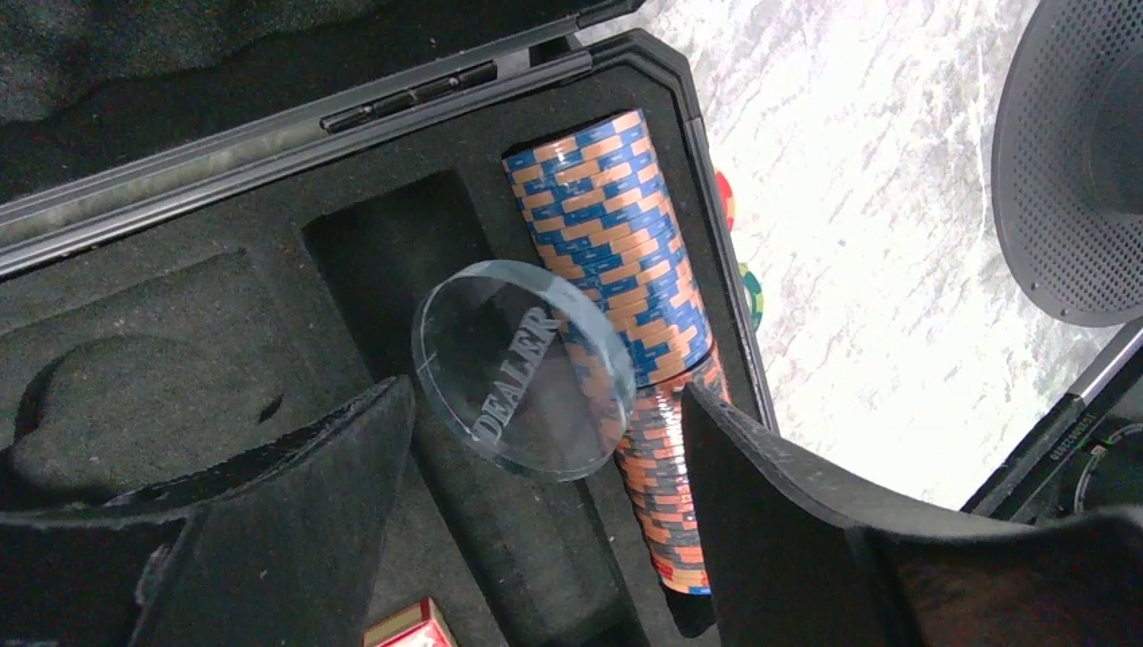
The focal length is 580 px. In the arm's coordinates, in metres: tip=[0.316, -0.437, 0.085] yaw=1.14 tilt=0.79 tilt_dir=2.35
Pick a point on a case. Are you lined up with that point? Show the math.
Case: at (251, 198)
Going straight down, the gripper lands at: (492, 345)
Gap right in the picture ≈ -0.066 m
Gap up in the picture ≈ 0.048 m
Picture right, in the arm's axes = (cos(yaw), sin(yaw)) = (cos(1.14), sin(1.14)) = (0.418, 0.909)
Picture up, in the arm's axes = (-sin(yaw), cos(yaw)) = (-0.909, 0.418)
Move = gap right * picture right + gap up * picture up = -0.066 * (0.418, 0.909) + 0.048 * (-0.909, 0.418) = (-0.071, -0.040) m
Target = tip + move = (0.316, -0.437) + (-0.071, -0.040) = (0.245, -0.477) m
Length of the move = sqrt((-0.071)^2 + (-0.040)^2) = 0.081 m
Lined up (within 0.02 m)? 0.081 >= 0.02, so no
